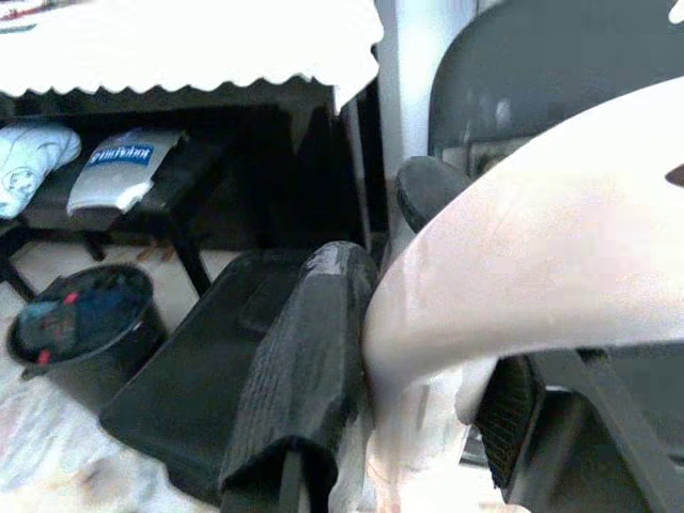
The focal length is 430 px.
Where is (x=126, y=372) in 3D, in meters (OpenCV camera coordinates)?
(-0.441, 0.246, 0.871)

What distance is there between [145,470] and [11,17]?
0.862 m

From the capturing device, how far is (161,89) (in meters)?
0.705

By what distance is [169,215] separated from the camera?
82.3 centimetres

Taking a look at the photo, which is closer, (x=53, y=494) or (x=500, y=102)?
(x=500, y=102)

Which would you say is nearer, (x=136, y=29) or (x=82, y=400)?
(x=136, y=29)

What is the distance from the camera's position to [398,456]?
7.8 cm

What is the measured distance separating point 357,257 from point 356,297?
14mm

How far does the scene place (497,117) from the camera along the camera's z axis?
0.564m

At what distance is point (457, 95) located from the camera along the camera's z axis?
563 millimetres

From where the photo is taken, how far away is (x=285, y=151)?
987mm

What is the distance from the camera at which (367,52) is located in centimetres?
61.9

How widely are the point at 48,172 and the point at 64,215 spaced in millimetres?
138

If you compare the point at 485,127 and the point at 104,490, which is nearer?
the point at 485,127

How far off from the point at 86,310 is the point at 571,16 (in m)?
0.969

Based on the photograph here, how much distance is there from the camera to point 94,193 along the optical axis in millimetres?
786

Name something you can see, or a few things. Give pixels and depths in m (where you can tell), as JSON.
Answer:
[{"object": "black bag", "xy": [203, 374]}, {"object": "folded white garment", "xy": [31, 161], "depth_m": 0.886}, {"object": "marble floor", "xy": [42, 460], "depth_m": 0.927}, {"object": "white lace cloth", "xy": [182, 48]}, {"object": "round black bin", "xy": [81, 315], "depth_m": 0.863}]

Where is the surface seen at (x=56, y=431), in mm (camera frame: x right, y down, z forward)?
(-657, 411, 976)
